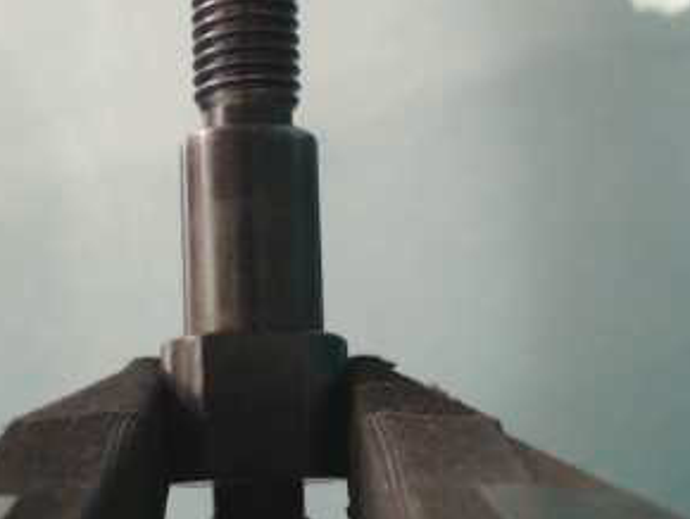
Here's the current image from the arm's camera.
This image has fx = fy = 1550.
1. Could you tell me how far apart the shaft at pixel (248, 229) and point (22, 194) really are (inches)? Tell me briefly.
About 6in.
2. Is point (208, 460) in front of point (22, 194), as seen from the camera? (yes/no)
yes
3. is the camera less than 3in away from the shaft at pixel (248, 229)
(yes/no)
no
